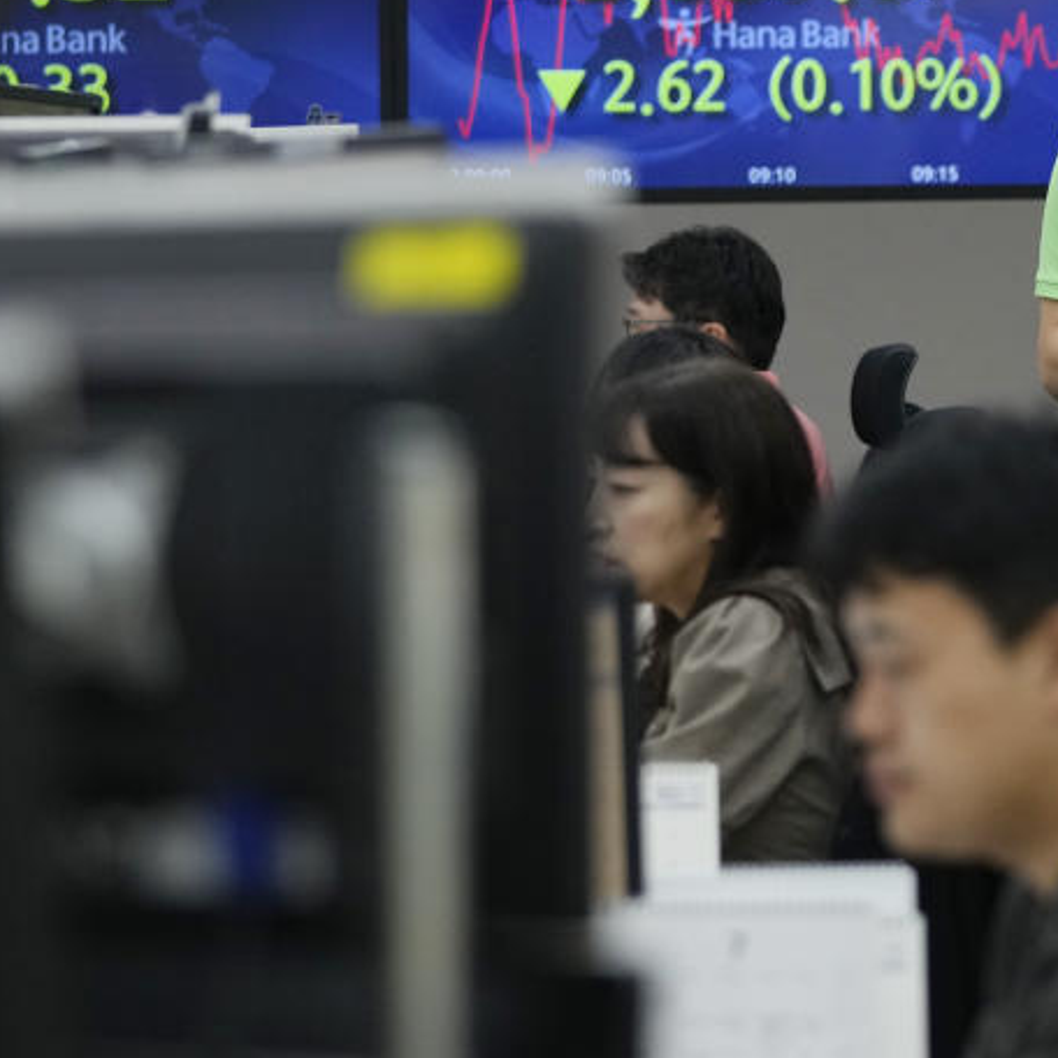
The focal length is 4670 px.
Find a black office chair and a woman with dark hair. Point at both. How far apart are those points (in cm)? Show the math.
Black office chair: pixel (861, 822), depth ≈ 444.1 cm
Woman with dark hair: pixel (729, 597), depth ≈ 465.3 cm
Difference across the image ≈ 24.5 cm
Depth difference = 465.3 - 444.1 = 21.2 cm
Straight-line distance = √(difference across the image² + depth difference²) = √(24.5² + 21.2²) = 32.4 cm
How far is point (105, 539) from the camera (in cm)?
268.7
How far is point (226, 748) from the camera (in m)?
2.698
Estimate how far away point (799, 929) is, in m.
3.855
